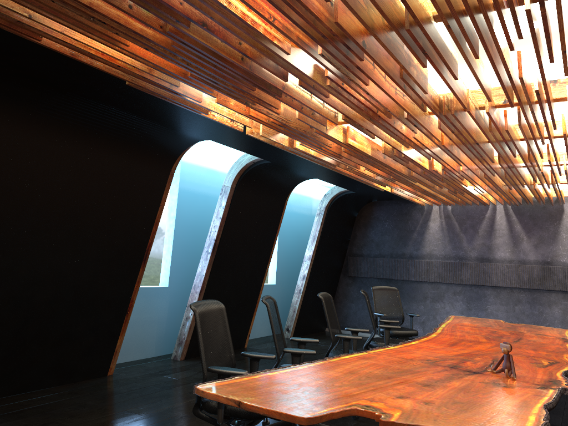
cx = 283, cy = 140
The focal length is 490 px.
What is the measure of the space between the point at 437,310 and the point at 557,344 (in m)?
4.97

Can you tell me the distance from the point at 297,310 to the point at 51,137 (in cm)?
682

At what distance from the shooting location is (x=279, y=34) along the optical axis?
3.16 meters

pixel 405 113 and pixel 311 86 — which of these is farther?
pixel 405 113

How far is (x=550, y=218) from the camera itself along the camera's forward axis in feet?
31.6

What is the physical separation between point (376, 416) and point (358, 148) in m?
3.53

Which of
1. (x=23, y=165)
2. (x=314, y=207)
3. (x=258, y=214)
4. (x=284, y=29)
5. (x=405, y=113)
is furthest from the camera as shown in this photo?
(x=314, y=207)

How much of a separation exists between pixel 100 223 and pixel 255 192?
9.73ft

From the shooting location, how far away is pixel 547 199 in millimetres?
9736

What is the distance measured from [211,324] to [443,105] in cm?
273

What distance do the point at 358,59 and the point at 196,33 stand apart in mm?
1114

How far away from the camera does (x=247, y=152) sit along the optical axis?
22.6 ft

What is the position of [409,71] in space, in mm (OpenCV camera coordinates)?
(884, -482, 3438)

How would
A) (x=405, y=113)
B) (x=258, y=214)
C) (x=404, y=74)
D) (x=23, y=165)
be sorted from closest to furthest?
(x=404, y=74)
(x=405, y=113)
(x=23, y=165)
(x=258, y=214)

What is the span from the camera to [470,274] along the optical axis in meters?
10.1

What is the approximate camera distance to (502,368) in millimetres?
3738

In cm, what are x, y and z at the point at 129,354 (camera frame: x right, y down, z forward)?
(-229, 318, 720)

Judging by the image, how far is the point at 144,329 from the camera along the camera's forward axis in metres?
7.48

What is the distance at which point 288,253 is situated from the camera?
1127 centimetres

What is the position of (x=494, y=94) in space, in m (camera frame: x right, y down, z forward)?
(1.98, -0.43, 4.58)

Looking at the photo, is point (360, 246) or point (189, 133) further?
point (360, 246)

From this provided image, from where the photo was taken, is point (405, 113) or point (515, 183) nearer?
point (405, 113)

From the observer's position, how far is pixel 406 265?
10844 millimetres
